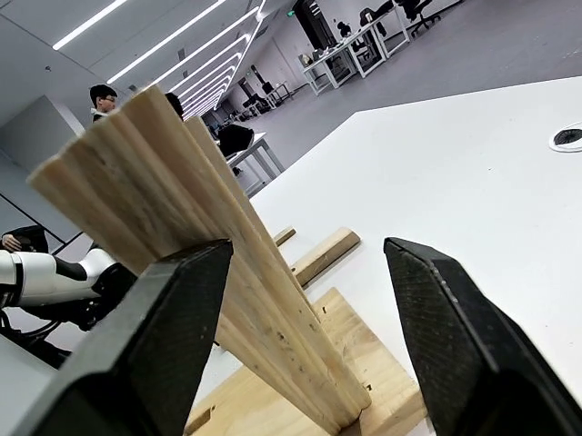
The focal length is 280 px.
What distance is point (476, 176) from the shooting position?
1.094 ft

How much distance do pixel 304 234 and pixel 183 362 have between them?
0.432m

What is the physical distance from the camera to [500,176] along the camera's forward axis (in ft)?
1.019

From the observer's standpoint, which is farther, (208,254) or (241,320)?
(241,320)

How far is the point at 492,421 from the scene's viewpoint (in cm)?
5.3

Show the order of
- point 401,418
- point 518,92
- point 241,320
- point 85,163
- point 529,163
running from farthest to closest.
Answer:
point 518,92 > point 529,163 > point 401,418 > point 241,320 > point 85,163

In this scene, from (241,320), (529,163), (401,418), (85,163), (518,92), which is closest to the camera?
(85,163)

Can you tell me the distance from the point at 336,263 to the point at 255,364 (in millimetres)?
250

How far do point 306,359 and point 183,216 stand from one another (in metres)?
0.103

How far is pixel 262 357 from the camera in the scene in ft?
0.451

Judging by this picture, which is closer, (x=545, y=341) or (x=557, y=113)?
(x=545, y=341)

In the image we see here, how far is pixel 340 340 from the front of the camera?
240 millimetres

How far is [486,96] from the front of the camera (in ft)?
1.501

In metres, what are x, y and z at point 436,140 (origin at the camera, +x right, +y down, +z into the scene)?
(0.216, -0.149, 0.452)

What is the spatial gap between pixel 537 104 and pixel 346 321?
1.263ft

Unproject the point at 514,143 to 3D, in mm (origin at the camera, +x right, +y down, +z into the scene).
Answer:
(255, -106, 334)

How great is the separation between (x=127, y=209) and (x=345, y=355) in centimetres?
19.8

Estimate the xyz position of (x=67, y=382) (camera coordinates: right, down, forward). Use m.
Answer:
(-0.040, 0.026, 0.047)

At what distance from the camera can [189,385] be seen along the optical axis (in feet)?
0.238

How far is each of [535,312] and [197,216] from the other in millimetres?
234

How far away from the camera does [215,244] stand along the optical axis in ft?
0.288

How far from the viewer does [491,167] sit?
1.081ft

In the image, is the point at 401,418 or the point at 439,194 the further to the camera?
the point at 439,194
